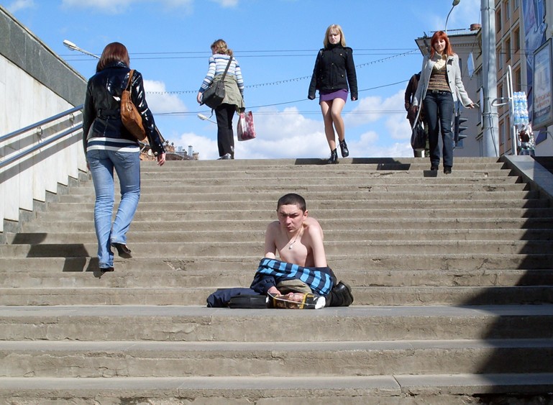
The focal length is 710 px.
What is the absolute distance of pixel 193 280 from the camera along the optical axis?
19.9 ft

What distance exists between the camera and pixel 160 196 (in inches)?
343

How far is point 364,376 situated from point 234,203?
451 centimetres

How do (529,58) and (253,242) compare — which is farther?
(529,58)

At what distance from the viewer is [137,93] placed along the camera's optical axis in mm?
6535

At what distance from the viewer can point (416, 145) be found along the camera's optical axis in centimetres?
1019

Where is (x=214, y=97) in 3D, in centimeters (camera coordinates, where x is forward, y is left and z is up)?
(1067, 93, 159)

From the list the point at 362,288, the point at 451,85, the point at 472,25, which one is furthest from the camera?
the point at 472,25

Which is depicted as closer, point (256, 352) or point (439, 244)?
point (256, 352)

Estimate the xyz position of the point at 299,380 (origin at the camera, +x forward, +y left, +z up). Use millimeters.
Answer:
(3846, -125, -971)

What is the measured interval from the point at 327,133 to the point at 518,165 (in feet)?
9.00

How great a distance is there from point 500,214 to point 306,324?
416cm

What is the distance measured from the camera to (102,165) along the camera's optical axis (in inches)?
256

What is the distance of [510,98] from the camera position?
13484 mm

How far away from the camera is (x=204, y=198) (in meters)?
8.66

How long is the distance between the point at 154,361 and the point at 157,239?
11.0ft

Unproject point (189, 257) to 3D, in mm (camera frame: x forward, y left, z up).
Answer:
(6770, 834, -524)

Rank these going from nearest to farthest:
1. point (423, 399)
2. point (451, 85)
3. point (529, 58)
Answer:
point (423, 399) → point (451, 85) → point (529, 58)

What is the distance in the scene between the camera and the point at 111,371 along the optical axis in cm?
406

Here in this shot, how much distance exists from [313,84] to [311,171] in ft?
5.11

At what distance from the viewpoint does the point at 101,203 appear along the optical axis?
639 centimetres

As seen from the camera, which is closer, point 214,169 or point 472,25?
point 214,169

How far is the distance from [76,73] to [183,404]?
7.47m
